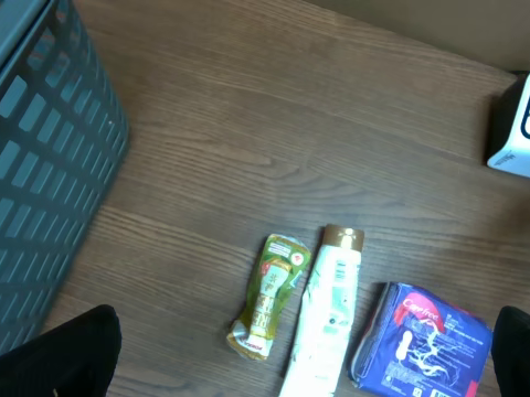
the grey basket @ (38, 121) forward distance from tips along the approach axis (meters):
0.179
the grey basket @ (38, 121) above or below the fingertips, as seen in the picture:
above
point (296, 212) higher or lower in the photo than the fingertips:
higher
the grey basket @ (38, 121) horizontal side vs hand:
left
